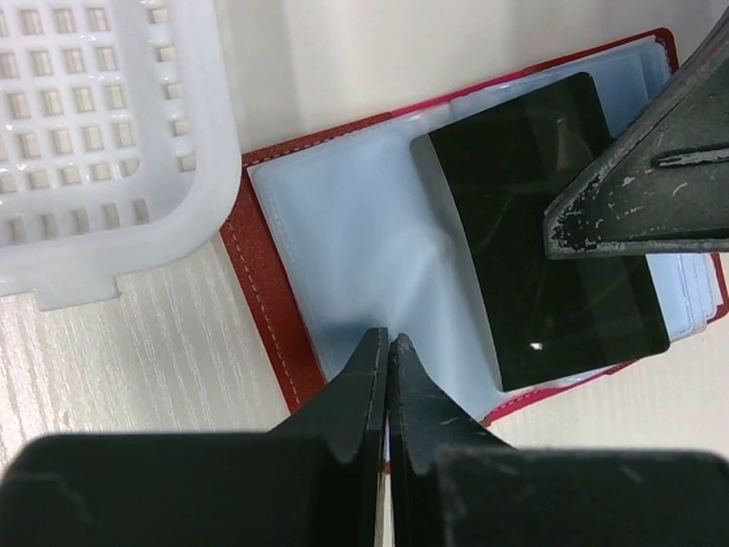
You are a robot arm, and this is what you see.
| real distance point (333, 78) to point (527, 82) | 6.1 cm |
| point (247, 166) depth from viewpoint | 14.3 cm |
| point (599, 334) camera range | 15.7 cm |
